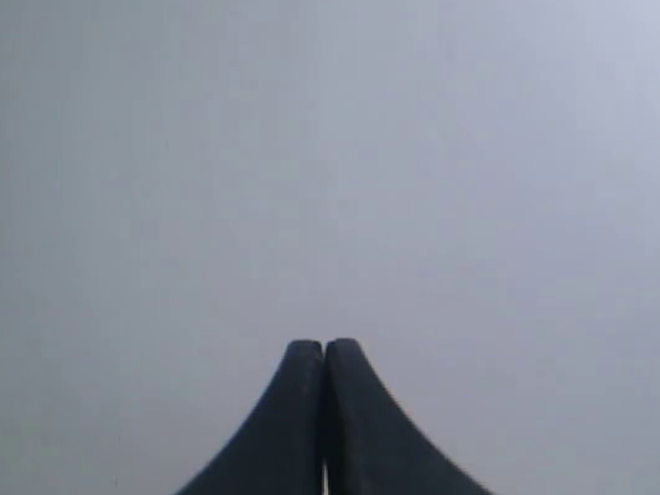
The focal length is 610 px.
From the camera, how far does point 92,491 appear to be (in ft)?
2.260

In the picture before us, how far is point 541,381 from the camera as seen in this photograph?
696 millimetres

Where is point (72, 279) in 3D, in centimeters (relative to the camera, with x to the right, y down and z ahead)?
(-29.6, 3.6, 70.1)

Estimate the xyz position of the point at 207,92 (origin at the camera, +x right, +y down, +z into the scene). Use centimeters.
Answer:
(-14.5, -18.4, 71.0)

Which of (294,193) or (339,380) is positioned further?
(294,193)

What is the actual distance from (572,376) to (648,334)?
0.316 feet

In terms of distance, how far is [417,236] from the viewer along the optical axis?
705 millimetres

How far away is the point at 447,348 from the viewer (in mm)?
699

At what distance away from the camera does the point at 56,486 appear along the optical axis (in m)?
0.689

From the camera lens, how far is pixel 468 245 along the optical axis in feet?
2.310

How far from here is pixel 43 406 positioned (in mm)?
694

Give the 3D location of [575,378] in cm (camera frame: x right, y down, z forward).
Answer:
(27.1, 14.4, 69.6)

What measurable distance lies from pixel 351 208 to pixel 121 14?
357 millimetres

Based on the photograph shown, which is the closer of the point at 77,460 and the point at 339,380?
the point at 339,380

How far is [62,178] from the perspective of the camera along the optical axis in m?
0.706

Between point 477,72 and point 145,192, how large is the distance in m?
0.412

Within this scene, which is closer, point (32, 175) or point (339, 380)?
point (339, 380)

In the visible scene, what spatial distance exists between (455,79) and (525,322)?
290 mm

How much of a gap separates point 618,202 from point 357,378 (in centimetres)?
68.9

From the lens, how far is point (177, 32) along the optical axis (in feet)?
2.334

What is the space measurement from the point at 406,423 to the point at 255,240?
0.627 m
